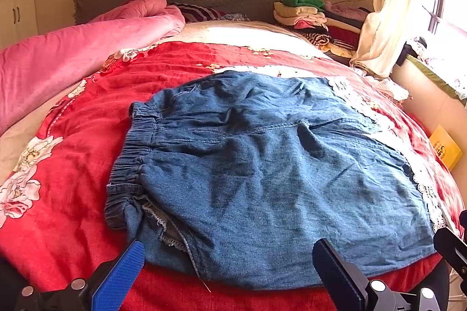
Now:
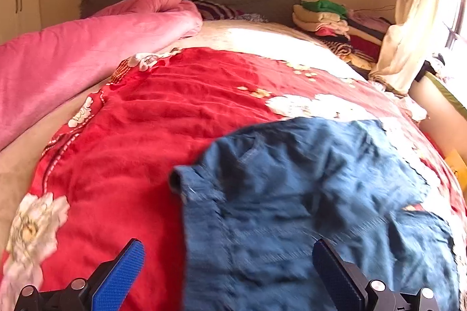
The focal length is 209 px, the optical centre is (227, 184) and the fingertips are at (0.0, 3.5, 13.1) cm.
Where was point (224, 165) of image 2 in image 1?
[166, 101]
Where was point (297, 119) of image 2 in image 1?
[226, 71]
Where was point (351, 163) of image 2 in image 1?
[273, 97]
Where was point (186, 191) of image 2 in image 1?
[135, 111]
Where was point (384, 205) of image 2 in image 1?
[296, 115]
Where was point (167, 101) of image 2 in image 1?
[137, 74]
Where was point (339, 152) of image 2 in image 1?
[261, 89]
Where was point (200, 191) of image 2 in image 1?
[144, 111]
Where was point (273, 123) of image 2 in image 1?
[208, 76]
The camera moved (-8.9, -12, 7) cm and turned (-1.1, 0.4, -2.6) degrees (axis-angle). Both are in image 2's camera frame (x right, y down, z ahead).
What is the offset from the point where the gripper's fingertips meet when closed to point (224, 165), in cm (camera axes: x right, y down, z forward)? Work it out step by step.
Match in image 1: (166, 101)
Lens distortion: too large to triangulate
Estimated depth: about 22.6 cm
Right of the camera = (x - centre x) * depth / focal length = (224 - 227) * 22.6 / 209 = -0.3 cm
Down from the camera = (y - centre y) * depth / focal length = (165 - 184) * 22.6 / 209 = -2.1 cm
Offset = (right, down, depth) - fingertips = (-0.3, -2.1, 22.6) - (0.0, 3.5, 13.1) = (-0.3, -5.6, 9.5) cm
Between the fingers? no
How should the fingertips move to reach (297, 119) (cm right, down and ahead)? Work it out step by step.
Match in image 1: (226, 71)
Lens distortion: too large to triangulate
Estimated depth: about 26.4 cm
Right of the camera: about 9.7 cm
Down from the camera: about -9.0 cm
Offset = (right, down, depth) - fingertips = (9.7, -9.0, 26.4) - (0.0, 3.5, 13.1) = (9.7, -12.5, 13.3) cm
Between the fingers? no
